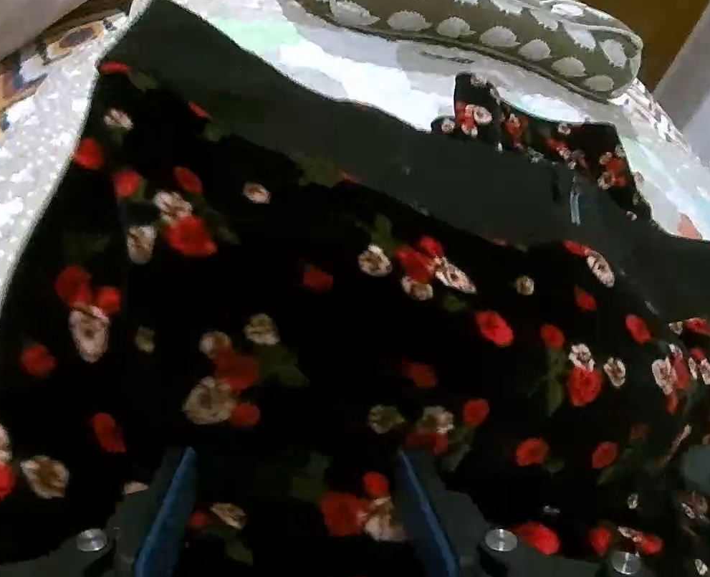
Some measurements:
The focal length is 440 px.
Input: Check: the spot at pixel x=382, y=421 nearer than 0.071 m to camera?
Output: No
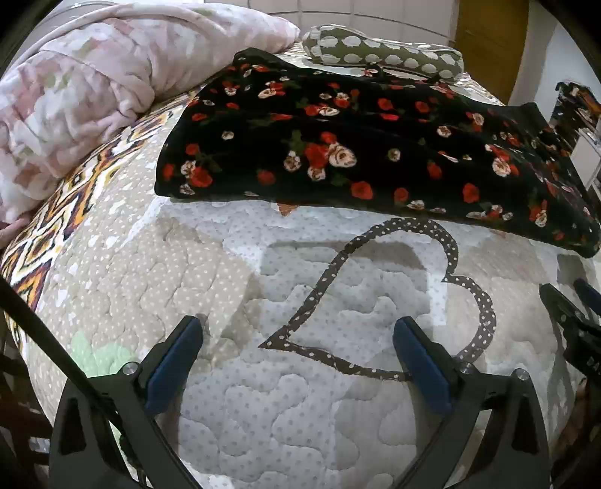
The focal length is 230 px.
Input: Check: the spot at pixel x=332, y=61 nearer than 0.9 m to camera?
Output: Yes
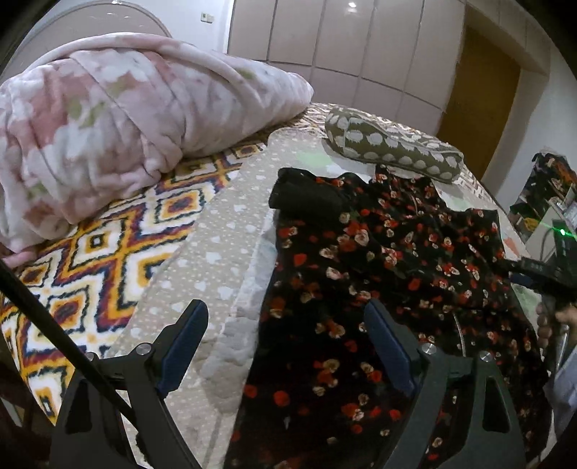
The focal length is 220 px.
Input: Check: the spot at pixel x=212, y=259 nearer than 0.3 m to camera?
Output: Yes
